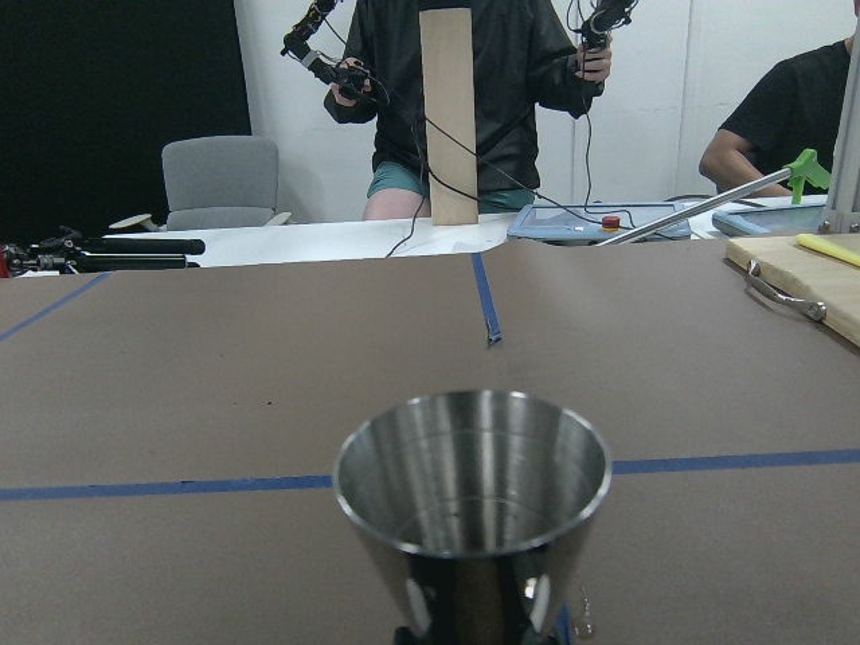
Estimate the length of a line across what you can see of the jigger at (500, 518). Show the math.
Actual size ≈ 6.6 cm
Edges: (350, 518), (590, 518)
Size in the image = 590 - 350 = 240 px
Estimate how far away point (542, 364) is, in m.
0.41
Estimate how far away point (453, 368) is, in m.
0.41
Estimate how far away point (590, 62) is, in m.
1.30
